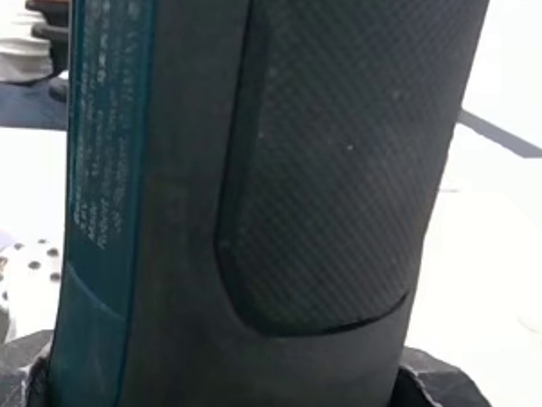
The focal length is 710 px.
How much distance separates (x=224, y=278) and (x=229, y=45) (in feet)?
0.062

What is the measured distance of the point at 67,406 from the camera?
7.0cm

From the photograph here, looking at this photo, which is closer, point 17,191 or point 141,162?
point 141,162

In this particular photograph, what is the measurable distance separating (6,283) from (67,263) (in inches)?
8.21

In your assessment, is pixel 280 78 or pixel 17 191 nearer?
pixel 280 78

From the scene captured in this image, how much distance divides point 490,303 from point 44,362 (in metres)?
0.446

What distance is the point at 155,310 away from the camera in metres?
0.061

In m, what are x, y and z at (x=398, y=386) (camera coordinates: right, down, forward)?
(0.014, 0.020, 0.080)

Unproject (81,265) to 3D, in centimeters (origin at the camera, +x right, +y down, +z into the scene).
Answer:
(-1.7, 0.6, 6.4)

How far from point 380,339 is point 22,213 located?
1.520 ft

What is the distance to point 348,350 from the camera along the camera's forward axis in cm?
6.6

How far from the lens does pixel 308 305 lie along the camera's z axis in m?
0.063

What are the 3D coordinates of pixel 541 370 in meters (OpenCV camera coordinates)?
(0.149, 0.094, 0.418)

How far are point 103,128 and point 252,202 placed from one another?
1.4cm

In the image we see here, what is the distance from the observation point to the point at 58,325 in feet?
0.230

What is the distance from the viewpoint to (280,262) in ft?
0.200

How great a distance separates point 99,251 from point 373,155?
2.5 cm

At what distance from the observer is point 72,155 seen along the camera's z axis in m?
0.065

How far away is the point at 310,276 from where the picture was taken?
6.2 cm

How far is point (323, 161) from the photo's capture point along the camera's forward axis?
0.060 meters
